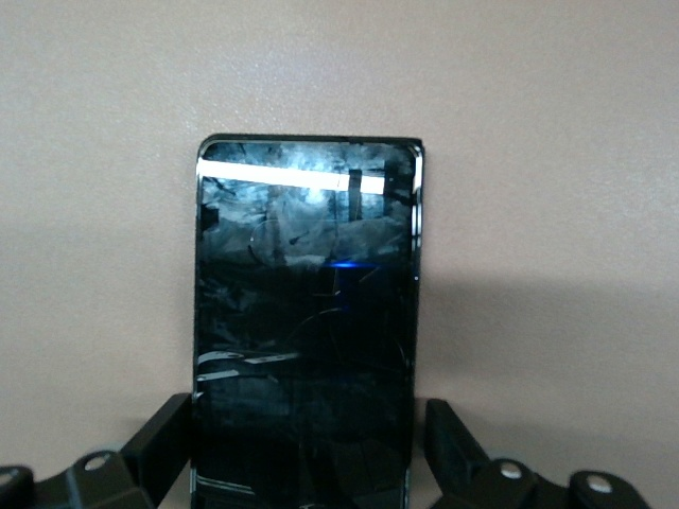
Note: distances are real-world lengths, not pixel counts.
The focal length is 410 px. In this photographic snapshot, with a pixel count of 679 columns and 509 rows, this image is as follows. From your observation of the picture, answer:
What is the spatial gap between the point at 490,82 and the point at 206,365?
133 millimetres

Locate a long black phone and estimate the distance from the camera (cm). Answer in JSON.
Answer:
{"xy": [308, 319], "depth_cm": 13.0}

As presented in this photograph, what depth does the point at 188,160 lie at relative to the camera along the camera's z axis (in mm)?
141

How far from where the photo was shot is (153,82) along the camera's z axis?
0.140m

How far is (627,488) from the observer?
0.098m

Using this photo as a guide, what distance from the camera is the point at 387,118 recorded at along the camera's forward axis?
13.8 centimetres

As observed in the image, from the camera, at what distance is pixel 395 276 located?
0.422 feet

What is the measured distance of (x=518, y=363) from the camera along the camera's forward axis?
0.142m

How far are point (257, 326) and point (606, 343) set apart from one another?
0.390 feet

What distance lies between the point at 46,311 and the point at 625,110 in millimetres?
212

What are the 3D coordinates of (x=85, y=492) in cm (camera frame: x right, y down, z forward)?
(-6.0, 5.6, 9.6)

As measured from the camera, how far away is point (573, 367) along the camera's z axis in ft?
0.464

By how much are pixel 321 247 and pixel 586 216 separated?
90 millimetres

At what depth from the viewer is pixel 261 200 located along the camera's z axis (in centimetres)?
12.9

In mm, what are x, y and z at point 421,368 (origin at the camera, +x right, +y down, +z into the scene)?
(28, 39, 143)
